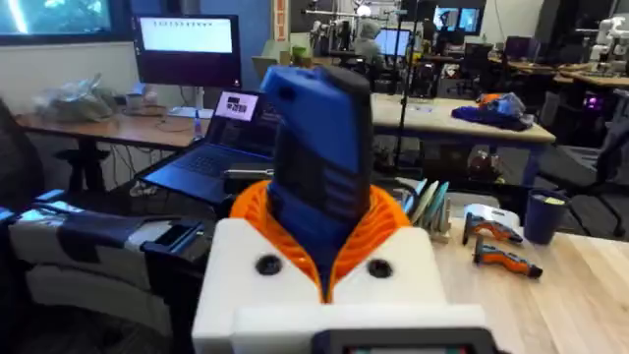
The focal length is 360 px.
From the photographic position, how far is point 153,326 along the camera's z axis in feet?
1.282

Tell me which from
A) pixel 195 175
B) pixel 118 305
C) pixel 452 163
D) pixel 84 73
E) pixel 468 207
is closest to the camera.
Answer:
pixel 118 305

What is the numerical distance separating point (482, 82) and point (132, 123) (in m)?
5.383

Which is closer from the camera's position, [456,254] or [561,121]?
[456,254]

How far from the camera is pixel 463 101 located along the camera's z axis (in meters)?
2.980

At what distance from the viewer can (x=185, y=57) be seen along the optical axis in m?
1.926

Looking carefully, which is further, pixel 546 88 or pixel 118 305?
pixel 546 88

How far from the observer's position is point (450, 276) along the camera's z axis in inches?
26.16

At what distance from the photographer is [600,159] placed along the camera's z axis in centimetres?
237.9

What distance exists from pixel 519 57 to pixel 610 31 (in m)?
1.314

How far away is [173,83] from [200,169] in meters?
1.137

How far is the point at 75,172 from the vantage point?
5.673ft

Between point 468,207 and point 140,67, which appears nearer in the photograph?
point 468,207

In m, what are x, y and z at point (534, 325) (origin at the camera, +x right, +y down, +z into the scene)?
(0.336, 0.242, 0.560)

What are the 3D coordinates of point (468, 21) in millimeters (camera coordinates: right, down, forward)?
(2364, -2379, 5682)

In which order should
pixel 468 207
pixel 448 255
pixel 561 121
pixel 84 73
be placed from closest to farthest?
pixel 448 255, pixel 468 207, pixel 84 73, pixel 561 121

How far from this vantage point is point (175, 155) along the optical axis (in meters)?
1.127

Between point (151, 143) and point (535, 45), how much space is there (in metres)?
6.058

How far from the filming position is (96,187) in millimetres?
1939

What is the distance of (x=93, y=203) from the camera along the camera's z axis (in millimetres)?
1568

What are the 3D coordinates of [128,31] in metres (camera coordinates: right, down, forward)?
(-1.420, -1.040, 2.676)

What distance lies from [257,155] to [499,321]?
793 mm

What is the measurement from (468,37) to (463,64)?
2.025 feet
